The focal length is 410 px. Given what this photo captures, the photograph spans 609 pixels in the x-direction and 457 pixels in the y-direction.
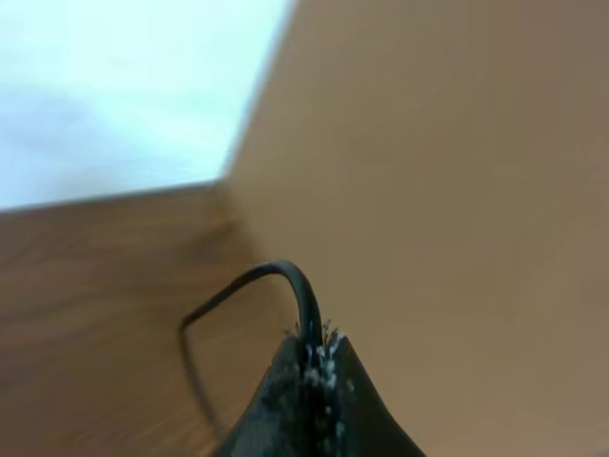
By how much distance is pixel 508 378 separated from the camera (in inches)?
11.66

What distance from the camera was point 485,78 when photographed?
25.5 cm

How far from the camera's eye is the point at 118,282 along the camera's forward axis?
0.396 metres

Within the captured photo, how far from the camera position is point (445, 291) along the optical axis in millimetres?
317

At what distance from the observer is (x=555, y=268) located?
0.254 metres

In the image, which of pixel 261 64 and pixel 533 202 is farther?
pixel 261 64

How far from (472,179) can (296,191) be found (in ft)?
0.608

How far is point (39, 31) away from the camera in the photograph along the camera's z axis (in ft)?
0.917

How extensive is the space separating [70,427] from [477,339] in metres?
0.311

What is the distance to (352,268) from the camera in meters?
0.385

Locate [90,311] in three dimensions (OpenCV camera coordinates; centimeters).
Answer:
(-19.0, 7.4, 36.7)

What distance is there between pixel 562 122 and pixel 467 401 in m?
0.222

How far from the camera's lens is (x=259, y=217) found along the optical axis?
473mm

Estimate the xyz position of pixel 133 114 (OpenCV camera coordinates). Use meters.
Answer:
(-0.156, -0.104, 0.377)

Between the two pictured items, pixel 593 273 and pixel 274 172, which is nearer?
pixel 593 273

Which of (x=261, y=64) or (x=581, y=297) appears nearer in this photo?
(x=581, y=297)

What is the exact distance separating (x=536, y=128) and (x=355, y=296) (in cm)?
21.2
